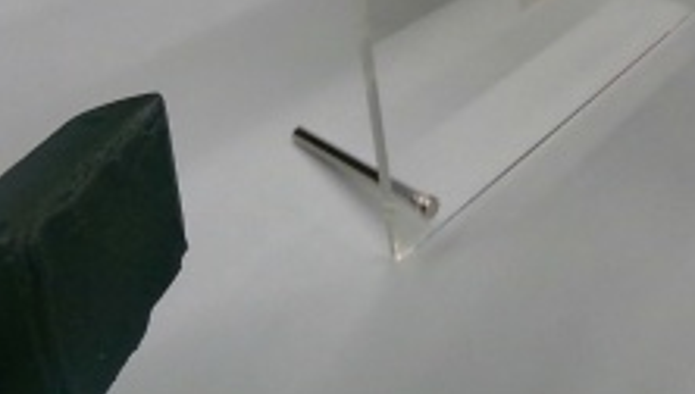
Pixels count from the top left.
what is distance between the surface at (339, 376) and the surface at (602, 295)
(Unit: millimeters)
90mm
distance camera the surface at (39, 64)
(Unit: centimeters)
29.4cm
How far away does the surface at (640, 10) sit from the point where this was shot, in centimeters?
32.9cm
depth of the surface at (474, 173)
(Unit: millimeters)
253mm
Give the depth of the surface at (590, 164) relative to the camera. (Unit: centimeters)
25.7cm
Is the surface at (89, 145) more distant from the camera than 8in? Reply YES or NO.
NO
